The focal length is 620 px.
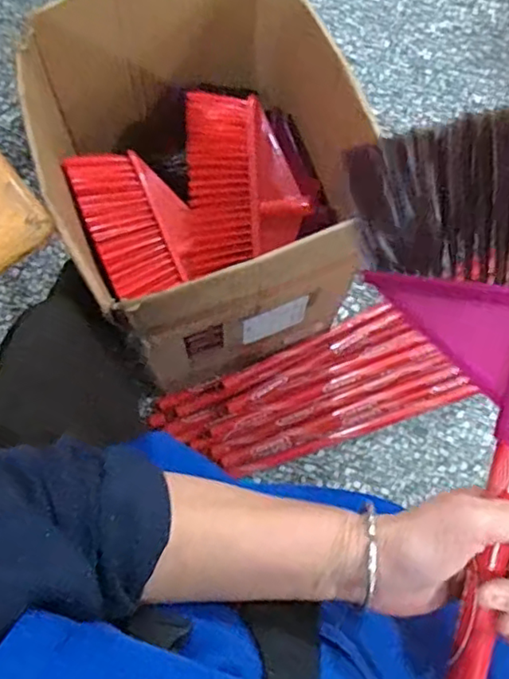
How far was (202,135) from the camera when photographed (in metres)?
0.85

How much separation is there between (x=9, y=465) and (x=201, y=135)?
64.8cm

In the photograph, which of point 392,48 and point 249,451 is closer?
point 249,451

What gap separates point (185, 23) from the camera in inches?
32.45

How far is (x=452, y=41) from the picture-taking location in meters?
1.24

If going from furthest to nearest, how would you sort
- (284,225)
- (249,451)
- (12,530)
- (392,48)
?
(392,48) > (249,451) > (284,225) > (12,530)

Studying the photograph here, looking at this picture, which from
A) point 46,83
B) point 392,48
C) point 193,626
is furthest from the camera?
point 392,48

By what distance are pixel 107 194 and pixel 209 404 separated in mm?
391

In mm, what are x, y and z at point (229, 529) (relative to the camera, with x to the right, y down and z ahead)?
(-14, 105, 339)

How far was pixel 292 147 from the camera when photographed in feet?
2.96

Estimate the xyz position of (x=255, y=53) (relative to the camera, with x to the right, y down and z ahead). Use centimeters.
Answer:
(0.0, -41.2, 88.5)

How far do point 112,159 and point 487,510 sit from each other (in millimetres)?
687

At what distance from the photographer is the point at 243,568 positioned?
0.34m

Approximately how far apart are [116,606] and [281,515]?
101 millimetres

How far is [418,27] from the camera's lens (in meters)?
1.25

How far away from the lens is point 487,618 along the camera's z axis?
354 millimetres

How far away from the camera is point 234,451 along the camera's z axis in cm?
103.8

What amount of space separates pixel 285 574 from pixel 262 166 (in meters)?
0.62

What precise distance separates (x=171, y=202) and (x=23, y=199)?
47.8 cm

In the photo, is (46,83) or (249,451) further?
(249,451)

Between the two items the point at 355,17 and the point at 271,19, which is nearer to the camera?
the point at 271,19

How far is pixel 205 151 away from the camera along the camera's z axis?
86.6 cm

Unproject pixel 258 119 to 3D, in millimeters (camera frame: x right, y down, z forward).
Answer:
(5, -298, 833)
